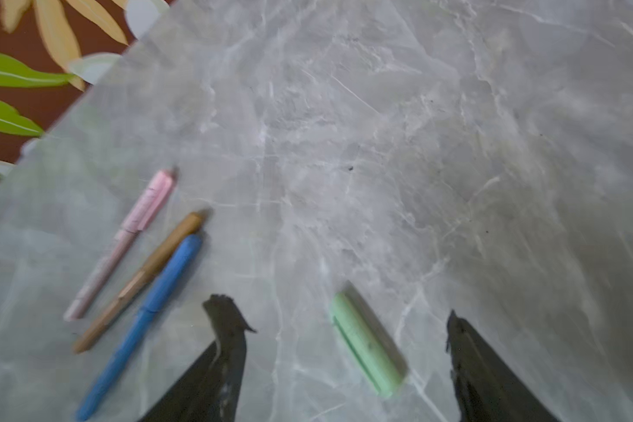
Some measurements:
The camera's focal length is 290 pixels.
How should I move — left/right, up/down — so the gripper aims at the light green pen cap?
(A) right by 1.4 cm, up by 7.4 cm
(B) right by 1.4 cm, down by 7.4 cm

B

Determine the axial distance between the fingertips and the light green pen cap.
(A) 4.8 cm
(B) 9.4 cm

A

